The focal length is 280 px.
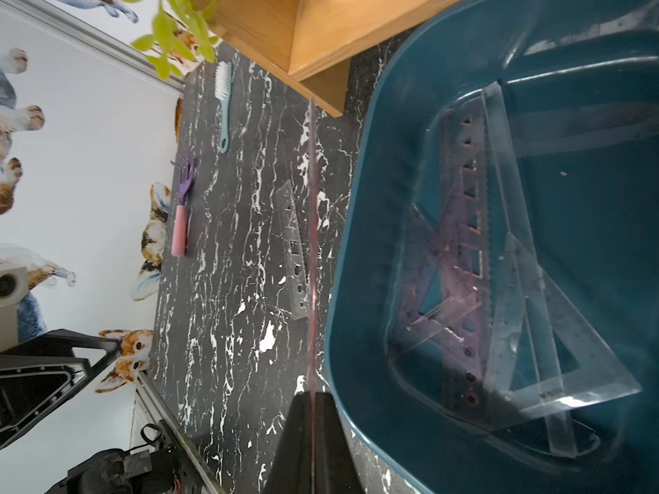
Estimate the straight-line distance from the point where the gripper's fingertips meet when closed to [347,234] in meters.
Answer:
0.117

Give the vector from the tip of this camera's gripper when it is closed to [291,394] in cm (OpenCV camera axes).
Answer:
(-3.9, 10.5, 21.7)

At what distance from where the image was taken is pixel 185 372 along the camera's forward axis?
20.13 inches

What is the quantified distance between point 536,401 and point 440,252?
3.88 inches

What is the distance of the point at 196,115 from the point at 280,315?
50.7 centimetres

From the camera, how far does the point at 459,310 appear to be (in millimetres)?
199

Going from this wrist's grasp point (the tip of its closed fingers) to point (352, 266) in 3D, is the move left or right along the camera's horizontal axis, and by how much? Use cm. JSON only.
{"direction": "right", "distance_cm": 2.1}

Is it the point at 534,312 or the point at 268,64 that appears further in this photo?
the point at 268,64

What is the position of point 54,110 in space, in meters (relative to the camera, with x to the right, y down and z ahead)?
(-0.597, -0.277, 0.565)

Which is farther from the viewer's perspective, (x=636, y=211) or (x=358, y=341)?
(x=358, y=341)

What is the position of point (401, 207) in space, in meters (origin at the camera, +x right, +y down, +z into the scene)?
(0.057, -0.029, 0.227)

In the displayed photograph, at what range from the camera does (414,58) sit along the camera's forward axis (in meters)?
0.184

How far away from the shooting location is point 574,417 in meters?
0.156

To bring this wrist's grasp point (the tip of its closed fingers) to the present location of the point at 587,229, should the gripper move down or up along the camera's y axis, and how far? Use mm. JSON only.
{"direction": "up", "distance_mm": 61}

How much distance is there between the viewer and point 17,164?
527 mm

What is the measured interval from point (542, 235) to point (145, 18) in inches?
30.73

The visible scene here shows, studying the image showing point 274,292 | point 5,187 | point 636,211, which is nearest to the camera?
point 636,211

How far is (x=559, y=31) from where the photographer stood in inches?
6.21

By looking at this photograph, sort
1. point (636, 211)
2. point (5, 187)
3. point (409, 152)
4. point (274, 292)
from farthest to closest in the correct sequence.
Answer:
point (5, 187)
point (274, 292)
point (409, 152)
point (636, 211)

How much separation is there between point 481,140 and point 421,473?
200 mm

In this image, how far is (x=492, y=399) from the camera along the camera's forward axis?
18.0cm

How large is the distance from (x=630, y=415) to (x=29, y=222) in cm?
88.9

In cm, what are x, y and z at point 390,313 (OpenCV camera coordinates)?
(4.9, 5.1, 23.0)

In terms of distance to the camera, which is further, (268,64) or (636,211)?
(268,64)

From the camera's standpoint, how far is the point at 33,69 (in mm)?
539

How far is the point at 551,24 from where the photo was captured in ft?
0.510

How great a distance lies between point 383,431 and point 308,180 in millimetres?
247
